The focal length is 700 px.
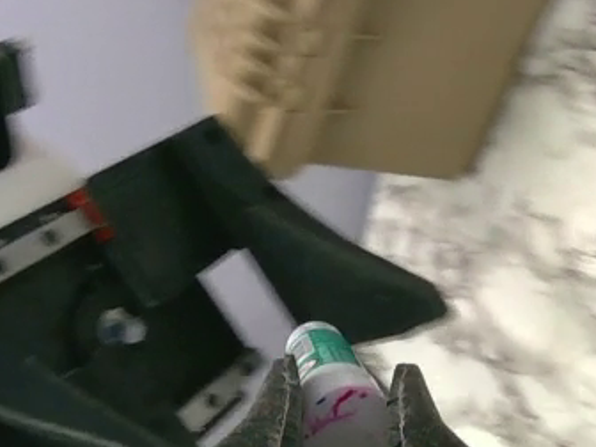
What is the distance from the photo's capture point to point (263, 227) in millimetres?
258

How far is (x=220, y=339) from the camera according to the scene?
0.275m

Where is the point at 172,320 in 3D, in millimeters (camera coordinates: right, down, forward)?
(-46, 37, 266)

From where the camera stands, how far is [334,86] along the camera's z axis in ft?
1.577

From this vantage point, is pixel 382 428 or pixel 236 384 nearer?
pixel 382 428

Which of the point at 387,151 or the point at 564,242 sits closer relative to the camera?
the point at 564,242

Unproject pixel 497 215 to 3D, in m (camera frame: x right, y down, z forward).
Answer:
(0.157, -0.007, 0.535)

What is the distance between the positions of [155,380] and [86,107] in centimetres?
50.6

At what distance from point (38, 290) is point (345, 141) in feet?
1.007

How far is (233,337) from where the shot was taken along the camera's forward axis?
279 mm

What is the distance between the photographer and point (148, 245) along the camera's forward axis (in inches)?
10.07

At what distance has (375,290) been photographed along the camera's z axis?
0.236m

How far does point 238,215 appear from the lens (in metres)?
0.264

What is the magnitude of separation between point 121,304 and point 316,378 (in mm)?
137

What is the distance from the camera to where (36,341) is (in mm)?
238

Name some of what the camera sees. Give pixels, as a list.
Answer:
- green-and-white glue stick (337,405)

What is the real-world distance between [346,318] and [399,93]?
0.289 metres

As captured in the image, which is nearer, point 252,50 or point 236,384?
point 236,384
